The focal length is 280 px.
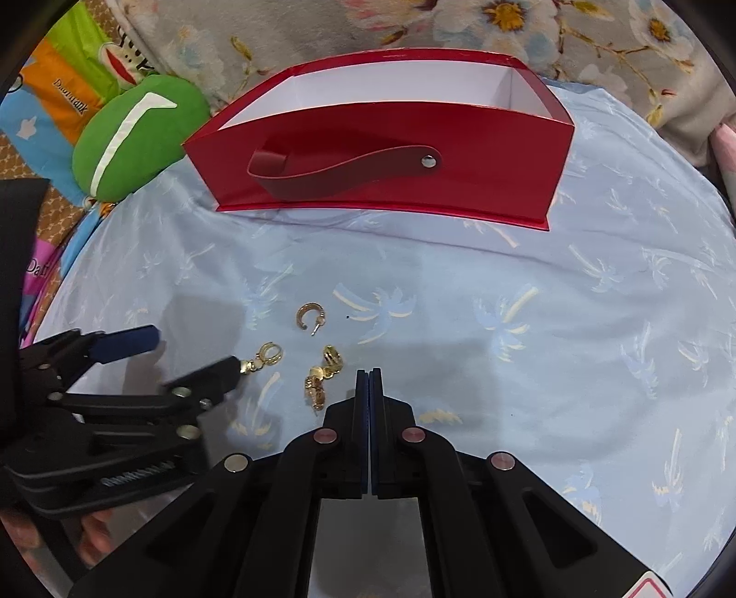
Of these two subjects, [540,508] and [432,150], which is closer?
[540,508]

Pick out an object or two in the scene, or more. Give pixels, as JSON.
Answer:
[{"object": "green cushion", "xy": [138, 138]}]

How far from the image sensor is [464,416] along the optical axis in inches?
5.10

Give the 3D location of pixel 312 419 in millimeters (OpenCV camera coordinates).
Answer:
(-30, 58, 141)

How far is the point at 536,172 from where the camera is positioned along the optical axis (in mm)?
155

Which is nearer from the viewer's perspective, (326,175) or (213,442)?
(213,442)

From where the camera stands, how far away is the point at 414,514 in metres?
0.107

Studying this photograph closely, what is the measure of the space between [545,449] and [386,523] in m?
0.086

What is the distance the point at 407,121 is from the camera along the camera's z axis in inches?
6.00

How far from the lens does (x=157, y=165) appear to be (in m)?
0.431

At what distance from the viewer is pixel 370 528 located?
106 mm

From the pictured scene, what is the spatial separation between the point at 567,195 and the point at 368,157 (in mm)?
194

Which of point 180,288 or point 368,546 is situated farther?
point 180,288

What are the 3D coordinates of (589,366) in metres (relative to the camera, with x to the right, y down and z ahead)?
(0.129, 0.033, 0.128)

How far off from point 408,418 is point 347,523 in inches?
2.82

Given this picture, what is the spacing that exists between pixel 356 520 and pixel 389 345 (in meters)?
0.096

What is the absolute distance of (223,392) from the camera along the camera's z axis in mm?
125

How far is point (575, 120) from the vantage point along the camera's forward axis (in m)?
0.263
